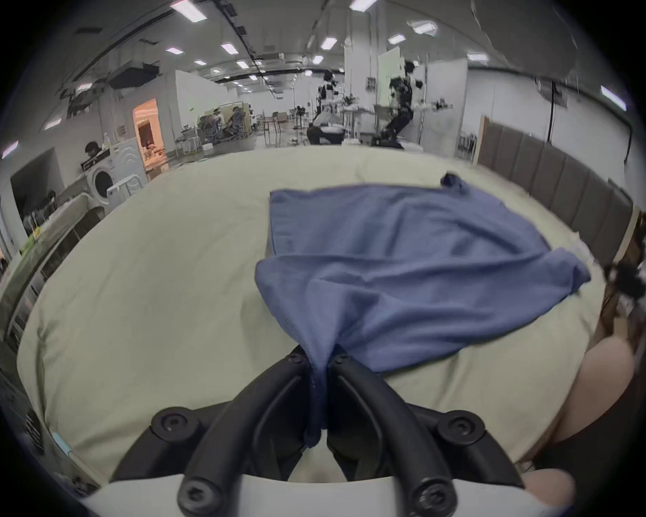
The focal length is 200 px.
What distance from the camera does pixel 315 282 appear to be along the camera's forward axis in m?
0.181

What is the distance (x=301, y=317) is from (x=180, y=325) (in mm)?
120

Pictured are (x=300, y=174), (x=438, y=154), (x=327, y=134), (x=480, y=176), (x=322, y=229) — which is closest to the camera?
(x=322, y=229)

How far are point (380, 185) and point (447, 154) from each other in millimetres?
2927

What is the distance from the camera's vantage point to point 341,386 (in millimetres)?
85

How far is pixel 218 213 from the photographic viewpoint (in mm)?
318

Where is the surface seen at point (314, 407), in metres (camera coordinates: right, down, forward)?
(-0.004, 0.085, 0.091)

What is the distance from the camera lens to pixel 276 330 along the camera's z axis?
0.155 metres

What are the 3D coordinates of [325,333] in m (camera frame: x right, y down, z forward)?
(0.002, 0.055, 0.137)

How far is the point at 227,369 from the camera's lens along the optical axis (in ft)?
0.409

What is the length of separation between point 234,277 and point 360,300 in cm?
13.3

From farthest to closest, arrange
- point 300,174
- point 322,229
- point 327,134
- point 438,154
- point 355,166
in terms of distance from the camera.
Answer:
point 327,134
point 438,154
point 355,166
point 300,174
point 322,229

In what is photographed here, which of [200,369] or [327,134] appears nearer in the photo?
[200,369]

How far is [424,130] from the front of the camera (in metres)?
2.674

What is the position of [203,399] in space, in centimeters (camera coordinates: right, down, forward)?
(-8.8, 10.5, 10.3)

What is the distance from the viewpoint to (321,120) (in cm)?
327.1

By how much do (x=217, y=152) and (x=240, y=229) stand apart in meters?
5.062

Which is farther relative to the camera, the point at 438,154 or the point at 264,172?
the point at 438,154

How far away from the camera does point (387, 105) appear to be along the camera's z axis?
2.722m

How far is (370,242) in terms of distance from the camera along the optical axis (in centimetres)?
23.9

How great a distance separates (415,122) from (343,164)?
356.0 cm

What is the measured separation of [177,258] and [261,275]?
0.148 metres

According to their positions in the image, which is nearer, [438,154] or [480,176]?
[480,176]
